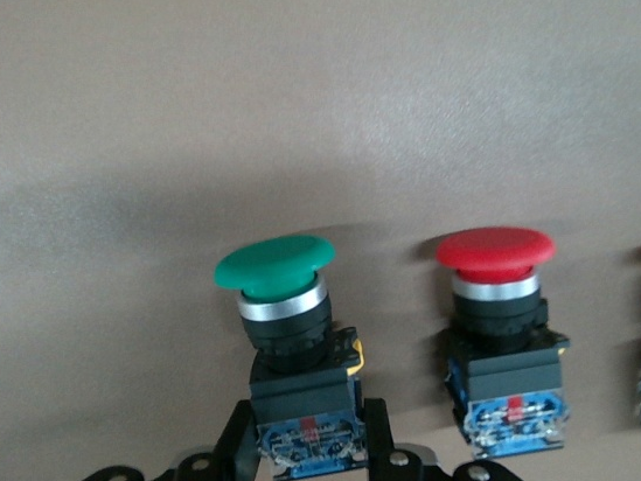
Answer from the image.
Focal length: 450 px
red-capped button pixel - <495, 251>
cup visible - 0
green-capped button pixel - <277, 269>
